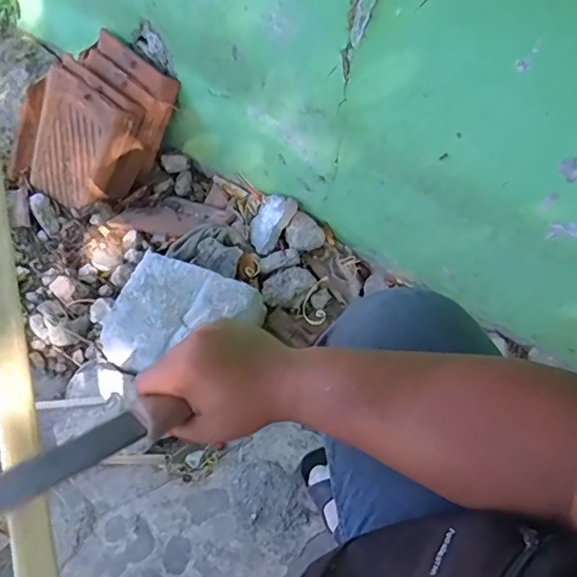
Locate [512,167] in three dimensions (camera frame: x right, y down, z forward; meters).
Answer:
(0.277, -0.149, 0.663)

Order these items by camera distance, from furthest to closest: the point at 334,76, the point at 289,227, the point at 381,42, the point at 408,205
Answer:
the point at 289,227 → the point at 408,205 → the point at 334,76 → the point at 381,42

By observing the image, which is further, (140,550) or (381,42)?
(140,550)

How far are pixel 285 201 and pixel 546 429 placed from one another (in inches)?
27.02

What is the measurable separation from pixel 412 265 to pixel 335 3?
0.426 metres

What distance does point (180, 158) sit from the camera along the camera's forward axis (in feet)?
3.482

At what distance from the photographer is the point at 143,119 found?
37.44 inches

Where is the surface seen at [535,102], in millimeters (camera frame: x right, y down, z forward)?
(274, -207, 596)

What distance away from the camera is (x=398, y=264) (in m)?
0.925

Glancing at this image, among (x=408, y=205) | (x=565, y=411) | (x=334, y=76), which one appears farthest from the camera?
(x=408, y=205)

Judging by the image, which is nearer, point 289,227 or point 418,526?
point 418,526

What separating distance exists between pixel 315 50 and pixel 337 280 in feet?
1.260

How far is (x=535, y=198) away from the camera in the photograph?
67.5 centimetres

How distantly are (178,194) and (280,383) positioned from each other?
0.769 metres

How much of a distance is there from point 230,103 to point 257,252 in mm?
260

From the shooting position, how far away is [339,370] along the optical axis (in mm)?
382

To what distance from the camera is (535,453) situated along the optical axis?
1.115ft

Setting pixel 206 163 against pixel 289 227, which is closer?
pixel 289 227

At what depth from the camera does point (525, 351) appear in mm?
887

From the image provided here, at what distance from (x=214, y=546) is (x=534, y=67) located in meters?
0.724

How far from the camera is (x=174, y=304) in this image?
0.864m

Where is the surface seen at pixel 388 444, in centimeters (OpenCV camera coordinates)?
(7.0, 11.0, 37.8)

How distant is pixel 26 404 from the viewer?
0.378 m
